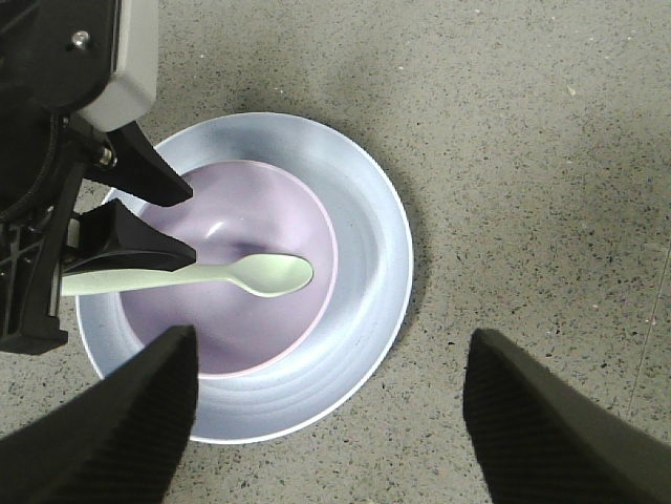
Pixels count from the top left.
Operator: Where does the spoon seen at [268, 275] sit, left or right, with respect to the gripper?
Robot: Easy: left.
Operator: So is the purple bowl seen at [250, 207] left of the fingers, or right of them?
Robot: left
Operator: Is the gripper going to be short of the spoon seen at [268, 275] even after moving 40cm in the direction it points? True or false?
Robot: False
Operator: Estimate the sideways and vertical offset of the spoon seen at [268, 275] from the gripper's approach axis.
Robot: In the gripper's frame, pointing the fingers straight at the spoon seen at [268, 275] calls for a shift of 4.1cm to the left and 7.3cm down.
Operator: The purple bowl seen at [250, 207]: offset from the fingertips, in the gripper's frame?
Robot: Move the gripper 5.6cm to the left, 3.8cm down and 23.4cm forward.
